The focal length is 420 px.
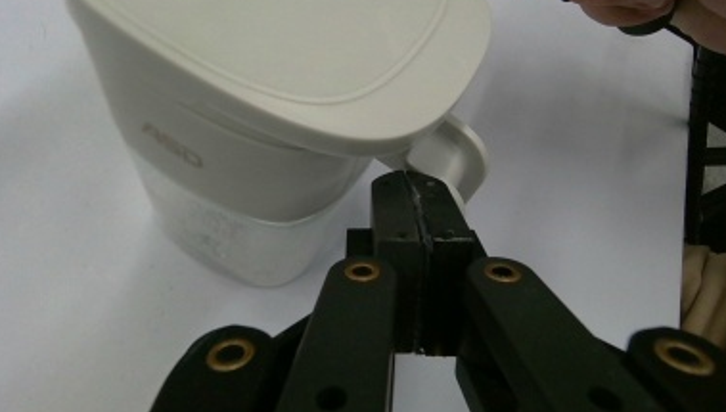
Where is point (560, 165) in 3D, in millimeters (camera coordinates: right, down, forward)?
(116, -24, 243)

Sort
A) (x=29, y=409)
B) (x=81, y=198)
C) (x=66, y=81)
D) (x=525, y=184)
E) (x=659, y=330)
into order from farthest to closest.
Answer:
(x=525, y=184), (x=66, y=81), (x=81, y=198), (x=29, y=409), (x=659, y=330)

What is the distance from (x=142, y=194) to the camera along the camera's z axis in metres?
0.174

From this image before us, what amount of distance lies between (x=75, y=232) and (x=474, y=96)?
0.213m

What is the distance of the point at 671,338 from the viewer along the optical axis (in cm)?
5.9

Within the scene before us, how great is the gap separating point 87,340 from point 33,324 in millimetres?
19

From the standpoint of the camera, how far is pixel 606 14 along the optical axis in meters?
0.174

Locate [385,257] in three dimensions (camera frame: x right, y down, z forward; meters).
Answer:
(0.005, 0.010, 0.084)

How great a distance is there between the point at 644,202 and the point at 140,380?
27.5 cm

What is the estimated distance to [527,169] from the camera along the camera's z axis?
23.4cm

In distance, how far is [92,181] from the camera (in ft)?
0.564

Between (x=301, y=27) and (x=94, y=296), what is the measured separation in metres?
0.132

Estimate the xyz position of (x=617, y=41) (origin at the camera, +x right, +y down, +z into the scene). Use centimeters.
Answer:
(19.4, -12.6, 31.3)

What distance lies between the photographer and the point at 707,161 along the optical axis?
3.703ft

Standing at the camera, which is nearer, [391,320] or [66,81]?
[391,320]

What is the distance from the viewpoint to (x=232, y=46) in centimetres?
7.6

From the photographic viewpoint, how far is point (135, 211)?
0.559 feet

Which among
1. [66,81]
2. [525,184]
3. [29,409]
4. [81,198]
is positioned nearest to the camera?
[29,409]

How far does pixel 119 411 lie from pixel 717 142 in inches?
64.21

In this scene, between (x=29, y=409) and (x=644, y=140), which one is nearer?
(x=29, y=409)

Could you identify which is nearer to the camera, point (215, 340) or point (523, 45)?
point (215, 340)

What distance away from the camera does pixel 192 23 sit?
76 millimetres
